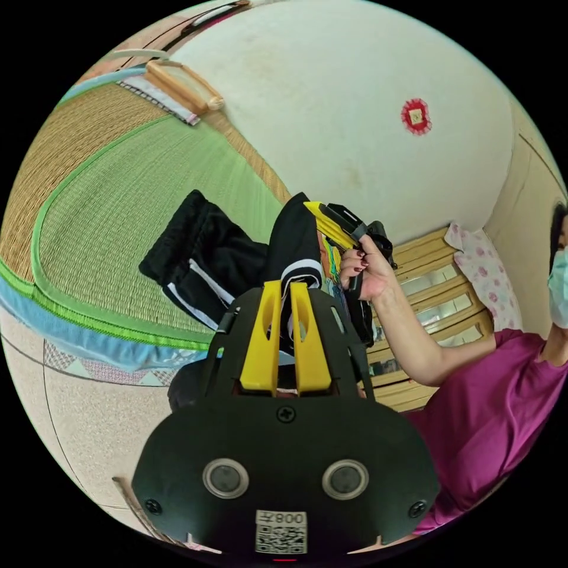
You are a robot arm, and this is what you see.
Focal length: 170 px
If I'm looking through this camera, how far away is the surface at (403, 257)? Roughly is fine. Answer: 9 ft
Estimate how far from the lens the surface at (192, 271) is. Roughly is fine. Answer: 1 ft
depth from camera for the surface at (396, 194)
Roughly is fine. Answer: 6 ft
Of the surface at (415, 298) and the surface at (380, 171), which is a longer way from the camera? Answer: the surface at (415, 298)
Please give distance of the surface at (362, 153) from the surface at (403, 257). Roughly is fine. Answer: 7 ft
What's the 3D distance the surface at (415, 298) to the surface at (396, 247)? Roughly is fine. Answer: 3 ft
the depth at the surface at (362, 153)? Roughly is fine. Answer: 4 ft
I want to know how far the surface at (396, 247) is from the camera. Roughly is fine. Answer: 9 ft
